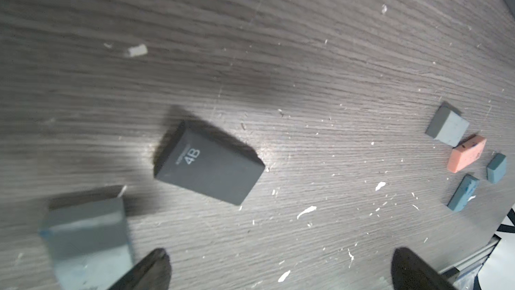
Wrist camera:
<question>If this photo were rotated 180 degrees, which side would the grey eraser at [86, 244] be on, right or left? Answer in JSON.</question>
<answer>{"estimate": "right"}</answer>
<question>Does the right side of the frame lie nearer to the grey eraser at [86, 244] than the left side does? Answer in JSON.</question>
<answer>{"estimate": "no"}</answer>
